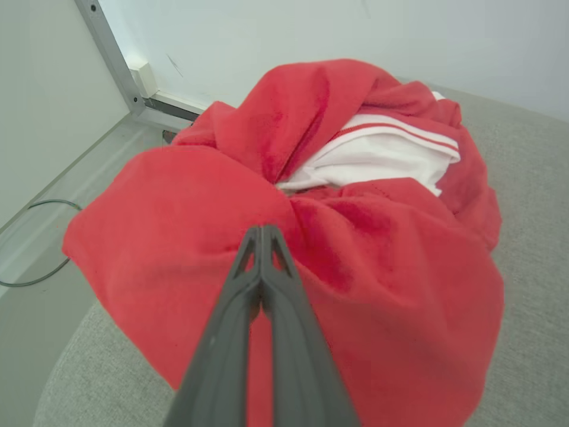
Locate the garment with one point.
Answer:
[382,285]

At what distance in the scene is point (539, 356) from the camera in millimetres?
165

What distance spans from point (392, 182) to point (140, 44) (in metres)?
0.82

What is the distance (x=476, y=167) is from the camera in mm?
194

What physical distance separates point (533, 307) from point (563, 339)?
22mm

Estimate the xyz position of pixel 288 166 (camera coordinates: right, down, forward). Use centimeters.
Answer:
(0.2, -2.7, 16.6)

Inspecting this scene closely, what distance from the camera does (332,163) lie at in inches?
6.57

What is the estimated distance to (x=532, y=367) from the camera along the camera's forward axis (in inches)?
6.38

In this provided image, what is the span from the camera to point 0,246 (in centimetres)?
61.7

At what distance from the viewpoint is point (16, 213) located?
1.890ft

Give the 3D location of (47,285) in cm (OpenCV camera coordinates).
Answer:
(-51.9, 15.7, 56.9)

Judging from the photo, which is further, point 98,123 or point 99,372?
point 98,123

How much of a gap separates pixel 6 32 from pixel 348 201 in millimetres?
686

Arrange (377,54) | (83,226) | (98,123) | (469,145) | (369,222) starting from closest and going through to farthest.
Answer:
1. (369,222)
2. (83,226)
3. (469,145)
4. (377,54)
5. (98,123)

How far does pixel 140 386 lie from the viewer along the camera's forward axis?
0.545ft

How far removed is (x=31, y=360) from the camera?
0.47 m

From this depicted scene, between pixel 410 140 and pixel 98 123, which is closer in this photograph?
pixel 410 140

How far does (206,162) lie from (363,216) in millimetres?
81
